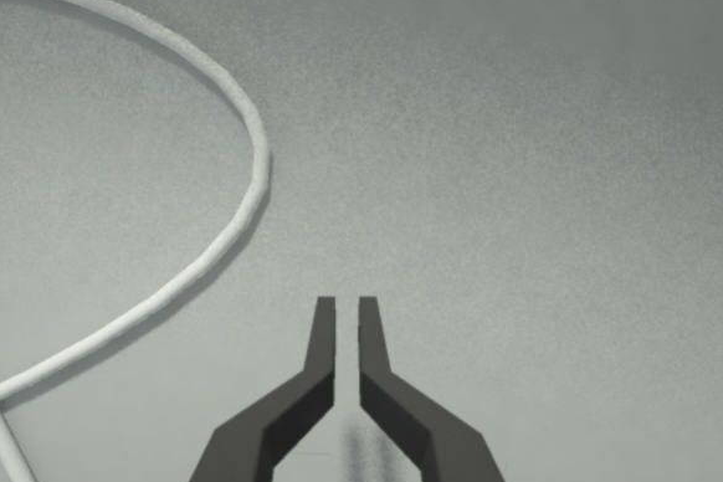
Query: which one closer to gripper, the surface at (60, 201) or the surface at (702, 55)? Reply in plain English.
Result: Checking the surface at (60, 201) against the surface at (702, 55), the one nearer my gripper is the surface at (60, 201).
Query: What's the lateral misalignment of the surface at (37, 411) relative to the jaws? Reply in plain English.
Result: The horizontal offset in the image from the tool tip to the surface at (37, 411) is 12.1 cm to the left.
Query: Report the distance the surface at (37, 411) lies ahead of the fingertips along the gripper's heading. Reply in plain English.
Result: Depth-wise, along the approach, the surface at (37, 411) lies in front of the fingers by 0.6 cm.
